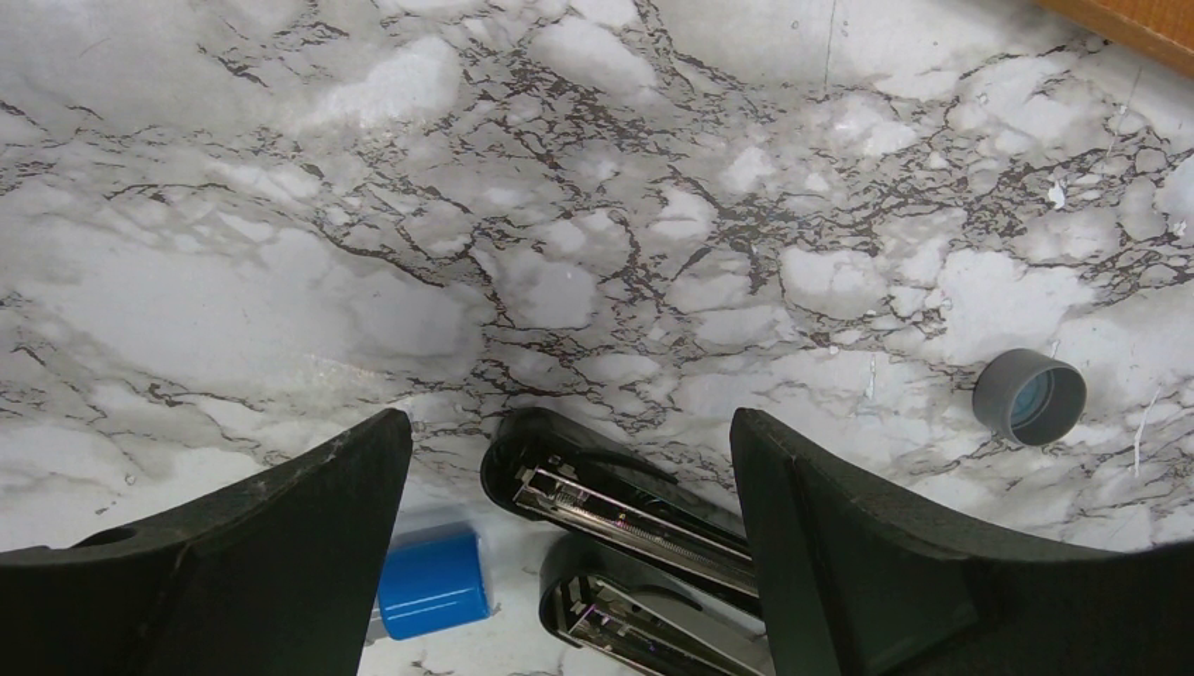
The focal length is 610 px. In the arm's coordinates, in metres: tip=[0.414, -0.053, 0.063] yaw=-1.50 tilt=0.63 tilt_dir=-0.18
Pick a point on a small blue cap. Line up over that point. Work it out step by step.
Small blue cap: at (432, 585)
Where the gripper would land: (551, 365)
Offset right in the image: about -0.040 m
Offset up in the image: about -0.062 m
Image right, in the arm's axes = (cos(yaw), sin(yaw)) = (cos(-1.50), sin(-1.50)) = (0.071, -0.997)
Image up, in the arm's axes = (-sin(yaw), cos(yaw)) = (0.997, 0.071)
Move = offset right * image right + offset up * image up = -0.040 * (0.071, -0.997) + (-0.062) * (0.997, 0.071) = (-0.065, 0.035) m
New position = tip + move = (0.414, -0.053) + (-0.065, 0.035) = (0.349, -0.018) m
Length of the move = sqrt((-0.065)^2 + 0.035^2) = 0.074 m
Lined up to begin with (within 0.02 m)? 0.074 >= 0.02, so no
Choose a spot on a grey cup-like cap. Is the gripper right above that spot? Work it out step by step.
Grey cup-like cap: at (1029, 390)
Where the gripper would land: (551, 365)
Offset right in the image: about 0.178 m
Offset up in the image: about -0.018 m
Image right, in the arm's axes = (cos(yaw), sin(yaw)) = (cos(-1.50), sin(-1.50)) = (0.071, -0.997)
Image up, in the arm's axes = (-sin(yaw), cos(yaw)) = (0.997, 0.071)
Move = offset right * image right + offset up * image up = 0.178 * (0.071, -0.997) + (-0.018) * (0.997, 0.071) = (-0.005, -0.179) m
New position = tip + move = (0.414, -0.053) + (-0.005, -0.179) = (0.409, -0.232) m
Length of the move = sqrt((-0.005)^2 + (-0.179)^2) = 0.179 m
Lined up (within 0.02 m)? 0.179 >= 0.02, so no
